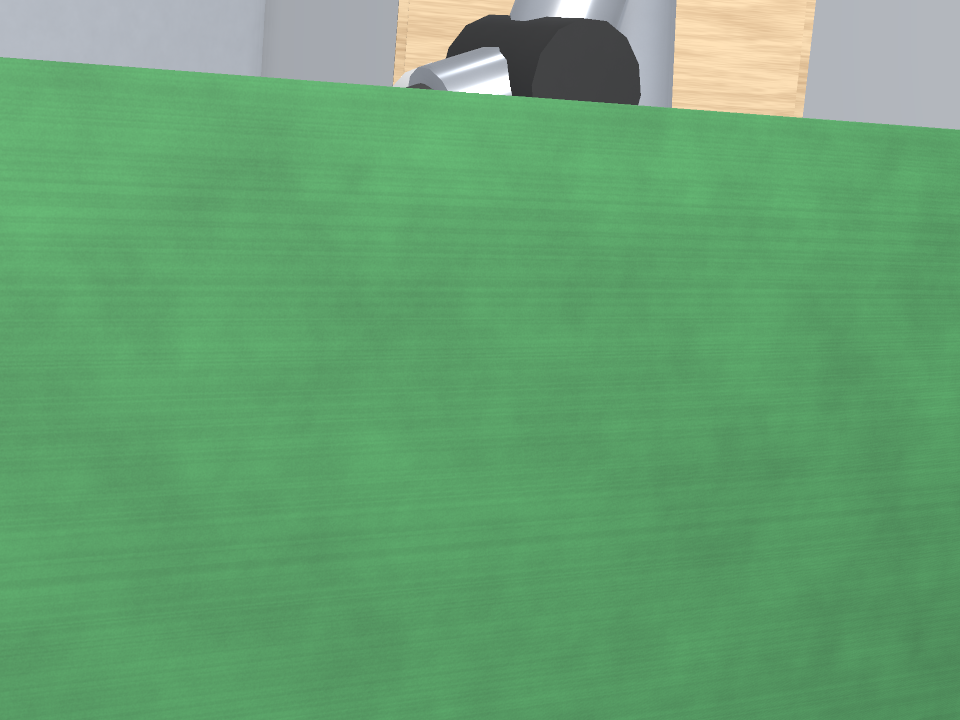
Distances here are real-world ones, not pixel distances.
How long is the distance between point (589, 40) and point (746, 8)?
51.5cm

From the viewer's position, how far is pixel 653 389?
0.709 m

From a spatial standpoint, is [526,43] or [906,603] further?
[526,43]

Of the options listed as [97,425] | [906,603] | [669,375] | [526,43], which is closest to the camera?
[97,425]

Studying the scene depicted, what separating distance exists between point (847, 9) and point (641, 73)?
3787mm

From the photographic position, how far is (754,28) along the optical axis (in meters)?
1.390

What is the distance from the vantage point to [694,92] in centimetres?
139.7

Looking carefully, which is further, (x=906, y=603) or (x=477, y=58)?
(x=477, y=58)

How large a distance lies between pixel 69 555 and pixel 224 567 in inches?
2.36

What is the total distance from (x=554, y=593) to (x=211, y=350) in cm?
19.2

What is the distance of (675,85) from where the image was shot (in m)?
1.395

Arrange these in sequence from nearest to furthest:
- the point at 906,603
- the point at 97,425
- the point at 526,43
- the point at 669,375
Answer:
the point at 97,425
the point at 669,375
the point at 906,603
the point at 526,43

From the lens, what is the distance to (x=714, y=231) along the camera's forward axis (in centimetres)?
70.9

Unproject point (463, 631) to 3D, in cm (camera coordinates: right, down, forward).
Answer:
(-0.7, 11.2, 68.2)

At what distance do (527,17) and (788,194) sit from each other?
0.265 meters

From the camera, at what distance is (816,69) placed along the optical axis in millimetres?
4658

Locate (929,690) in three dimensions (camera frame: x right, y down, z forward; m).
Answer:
(0.226, 0.166, 0.834)

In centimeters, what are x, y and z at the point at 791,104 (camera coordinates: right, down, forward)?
(26.3, -21.6, 140.3)

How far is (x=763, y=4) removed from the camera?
1387 millimetres

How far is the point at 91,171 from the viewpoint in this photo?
0.568 metres

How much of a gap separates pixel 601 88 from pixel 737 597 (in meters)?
0.313

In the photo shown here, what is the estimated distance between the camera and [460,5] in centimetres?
137.4
